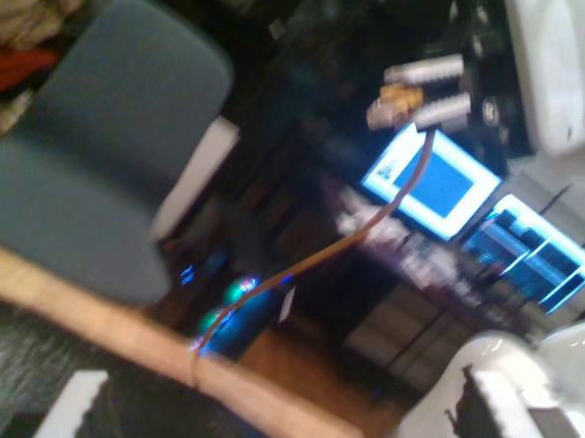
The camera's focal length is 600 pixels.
<question>Camera-to-spot at (408,371) range (metres)? Leave out the unit.</question>
<answer>2.89</answer>
<question>Camera-to-spot at (366,395) range (metres)? Leave out the unit.</question>
<answer>2.81</answer>
<question>Camera-to-spot at (149,66) range (metres)? Leave out the unit.</question>
<answer>1.52</answer>
<question>Camera-to-spot at (162,241) range (metres)? Leave out the unit.</question>
<answer>2.52</answer>
<question>Camera-to-spot at (2,288) range (metres)? Leave out the unit.</question>
<answer>0.71</answer>
<question>Camera-to-spot at (409,212) range (metres)? Leave out the unit.</question>
<answer>2.35</answer>
